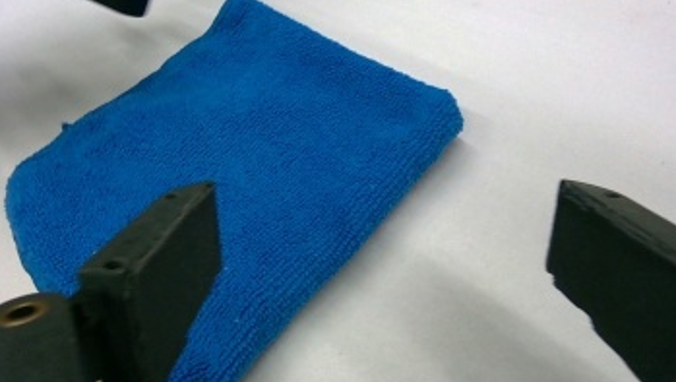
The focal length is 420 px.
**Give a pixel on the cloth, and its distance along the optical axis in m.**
(256, 146), 0.184 m

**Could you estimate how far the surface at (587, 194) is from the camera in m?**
That's 0.083 m.

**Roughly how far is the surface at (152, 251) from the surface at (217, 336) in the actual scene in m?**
My estimate is 0.075 m.

